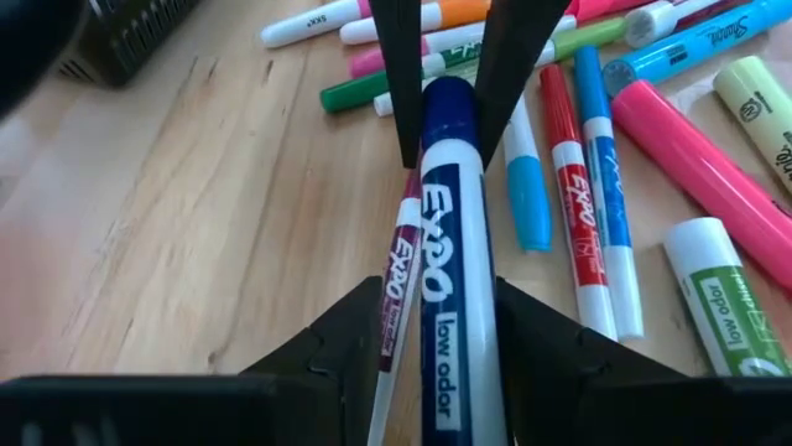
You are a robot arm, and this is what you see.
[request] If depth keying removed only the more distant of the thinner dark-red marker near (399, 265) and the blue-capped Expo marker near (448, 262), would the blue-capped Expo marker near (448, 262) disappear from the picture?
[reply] no
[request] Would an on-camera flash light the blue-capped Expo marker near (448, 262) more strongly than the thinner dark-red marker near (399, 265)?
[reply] yes
